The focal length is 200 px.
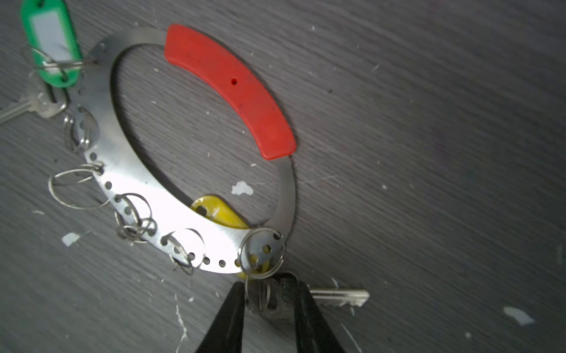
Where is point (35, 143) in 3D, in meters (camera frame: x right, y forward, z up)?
(-0.135, 0.114, 0.019)

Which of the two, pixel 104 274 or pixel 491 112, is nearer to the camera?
pixel 491 112

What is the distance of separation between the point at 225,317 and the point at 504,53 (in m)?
0.152

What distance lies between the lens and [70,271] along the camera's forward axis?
116 millimetres

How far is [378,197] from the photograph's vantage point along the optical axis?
0.307ft

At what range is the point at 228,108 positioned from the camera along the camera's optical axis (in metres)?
0.100

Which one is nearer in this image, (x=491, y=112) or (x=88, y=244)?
(x=491, y=112)

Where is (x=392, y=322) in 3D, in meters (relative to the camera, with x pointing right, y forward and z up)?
(0.060, 0.096, -0.066)

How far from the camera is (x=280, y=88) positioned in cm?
9.7

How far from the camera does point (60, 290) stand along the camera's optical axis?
11.7 centimetres

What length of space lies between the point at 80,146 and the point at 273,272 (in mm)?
124

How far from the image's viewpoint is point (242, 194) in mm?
102

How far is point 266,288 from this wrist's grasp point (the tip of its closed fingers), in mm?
5

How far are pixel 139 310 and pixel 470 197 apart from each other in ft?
0.580

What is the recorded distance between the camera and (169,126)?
10.4cm

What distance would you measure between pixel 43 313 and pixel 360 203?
0.194 meters

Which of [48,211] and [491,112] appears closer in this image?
[491,112]

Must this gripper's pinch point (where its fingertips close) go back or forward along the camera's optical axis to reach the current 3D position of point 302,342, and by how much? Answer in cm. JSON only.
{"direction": "back", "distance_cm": 3.3}

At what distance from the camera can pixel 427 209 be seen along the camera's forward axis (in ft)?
0.300

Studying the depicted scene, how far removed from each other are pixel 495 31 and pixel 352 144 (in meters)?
0.072

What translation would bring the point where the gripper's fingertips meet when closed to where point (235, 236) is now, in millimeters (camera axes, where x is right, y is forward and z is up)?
(-17, 7, 23)

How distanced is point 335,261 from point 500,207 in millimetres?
75

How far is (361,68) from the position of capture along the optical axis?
3.61 inches

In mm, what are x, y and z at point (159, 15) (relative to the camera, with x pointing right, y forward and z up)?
(-56, 102, 79)

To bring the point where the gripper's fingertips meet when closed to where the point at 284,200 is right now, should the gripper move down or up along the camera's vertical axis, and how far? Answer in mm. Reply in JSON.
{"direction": "up", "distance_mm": 40}
